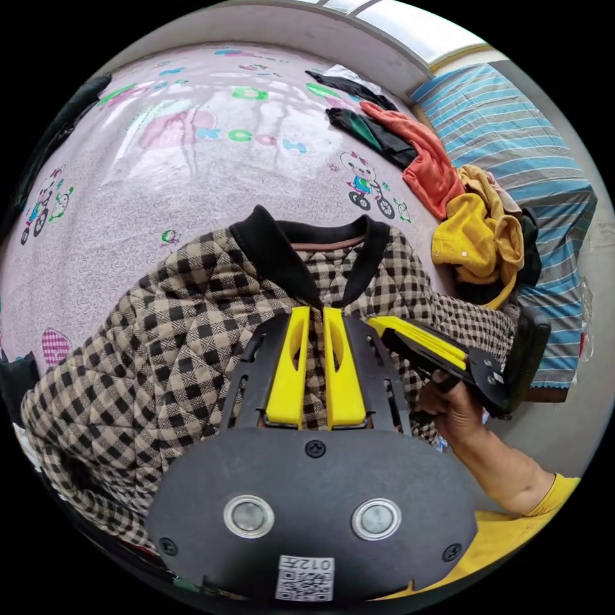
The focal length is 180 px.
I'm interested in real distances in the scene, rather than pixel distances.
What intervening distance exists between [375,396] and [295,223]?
209 mm

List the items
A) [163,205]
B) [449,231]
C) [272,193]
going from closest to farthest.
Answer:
[163,205], [272,193], [449,231]

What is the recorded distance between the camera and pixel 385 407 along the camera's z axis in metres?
0.063

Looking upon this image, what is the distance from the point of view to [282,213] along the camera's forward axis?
8.74 inches

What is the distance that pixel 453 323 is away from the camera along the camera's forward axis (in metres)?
0.272

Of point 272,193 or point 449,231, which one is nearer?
point 272,193

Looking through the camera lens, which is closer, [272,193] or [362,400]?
[362,400]

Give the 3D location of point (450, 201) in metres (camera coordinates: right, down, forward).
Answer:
(0.452, -0.357, 0.401)

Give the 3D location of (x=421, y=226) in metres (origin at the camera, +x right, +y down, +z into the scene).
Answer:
(0.290, -0.224, 0.380)

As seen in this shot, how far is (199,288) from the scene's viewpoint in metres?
0.146

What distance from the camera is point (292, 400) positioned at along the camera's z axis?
0.222ft

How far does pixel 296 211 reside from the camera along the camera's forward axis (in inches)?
9.09

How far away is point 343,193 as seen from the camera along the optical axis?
0.273 m

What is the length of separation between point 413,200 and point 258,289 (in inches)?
18.98

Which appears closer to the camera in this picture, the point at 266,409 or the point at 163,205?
the point at 266,409

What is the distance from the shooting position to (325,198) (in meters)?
0.255

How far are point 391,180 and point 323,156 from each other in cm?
19.5

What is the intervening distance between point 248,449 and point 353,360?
0.060m

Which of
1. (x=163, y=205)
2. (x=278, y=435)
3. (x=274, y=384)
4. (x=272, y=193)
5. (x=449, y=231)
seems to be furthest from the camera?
(x=449, y=231)

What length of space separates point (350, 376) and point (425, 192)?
1.985 ft

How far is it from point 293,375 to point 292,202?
0.240 meters

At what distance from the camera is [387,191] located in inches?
13.01

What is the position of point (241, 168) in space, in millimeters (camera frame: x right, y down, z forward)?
(-98, -209, 199)
